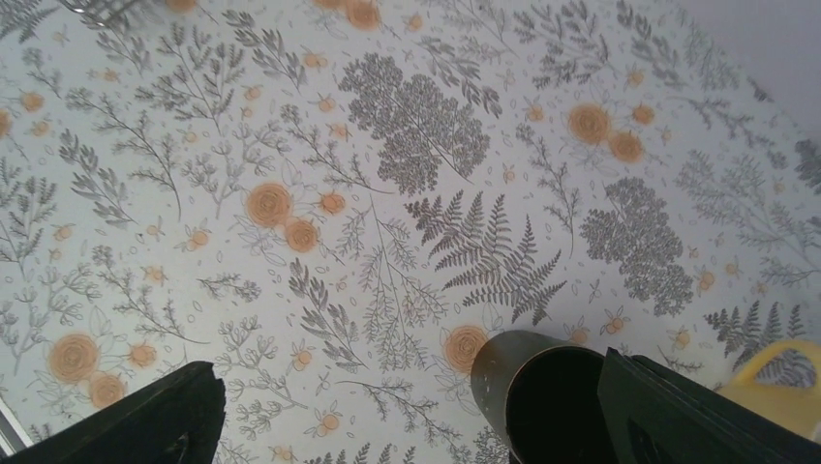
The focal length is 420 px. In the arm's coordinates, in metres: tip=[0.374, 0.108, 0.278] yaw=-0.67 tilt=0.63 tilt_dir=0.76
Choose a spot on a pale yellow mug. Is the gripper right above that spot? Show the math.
Pale yellow mug: at (788, 405)
Where the gripper would land: (393, 331)
Offset right in the image ≈ 0.276 m
Offset up in the image ≈ -0.051 m
Image right, in the arm's axes = (cos(yaw), sin(yaw)) = (cos(-0.67), sin(-0.67)) = (0.784, -0.621)
Image up, in the arm's axes = (-sin(yaw), cos(yaw)) = (0.621, 0.784)
Move = offset right × image right + offset up × image up = 0.276 × (0.784, -0.621) + (-0.051) × (0.621, 0.784) = (0.185, -0.211) m
Target = tip + move = (0.374, 0.108) + (0.185, -0.211) = (0.559, -0.103) m
Length of the move = √(0.185² + (-0.211)²) = 0.281 m
Lined up (within 0.02 m)? 0.281 ≥ 0.02, so no
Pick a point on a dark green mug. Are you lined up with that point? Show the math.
Dark green mug: at (529, 401)
Where the gripper would land: (393, 331)
Offset right in the image ≈ 0.113 m
Offset up in the image ≈ -0.059 m
Image right, in the arm's axes = (cos(yaw), sin(yaw)) = (cos(-0.67), sin(-0.67)) = (0.784, -0.621)
Image up, in the arm's axes = (-sin(yaw), cos(yaw)) = (0.621, 0.784)
Move = offset right × image right + offset up × image up = 0.113 × (0.784, -0.621) + (-0.059) × (0.621, 0.784) = (0.052, -0.116) m
Target = tip + move = (0.374, 0.108) + (0.052, -0.116) = (0.426, -0.008) m
Length of the move = √(0.052² + (-0.116)²) = 0.127 m
Lined up (within 0.02 m)? 0.127 ≥ 0.02, so no
